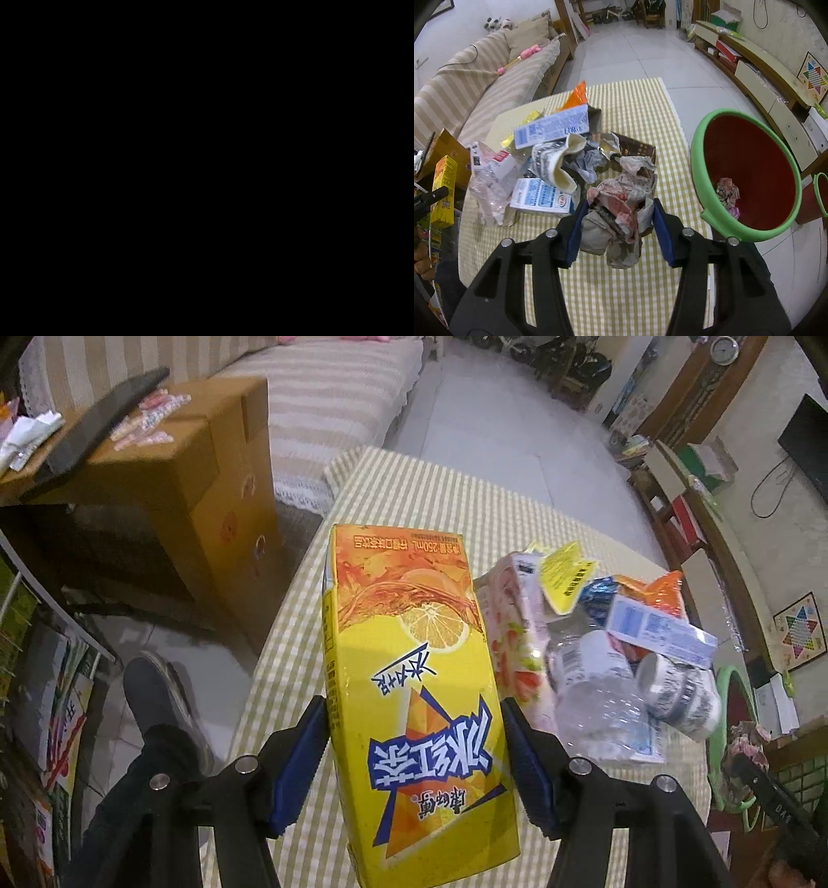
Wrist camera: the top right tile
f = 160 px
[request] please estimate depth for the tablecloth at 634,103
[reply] 328 millimeters
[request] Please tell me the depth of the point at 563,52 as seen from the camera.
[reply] 1263 millimeters
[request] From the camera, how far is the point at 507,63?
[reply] 1042 millimeters
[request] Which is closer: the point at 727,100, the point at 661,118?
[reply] the point at 661,118
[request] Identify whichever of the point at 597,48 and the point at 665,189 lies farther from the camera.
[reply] the point at 597,48
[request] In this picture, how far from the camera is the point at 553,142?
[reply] 206 millimeters
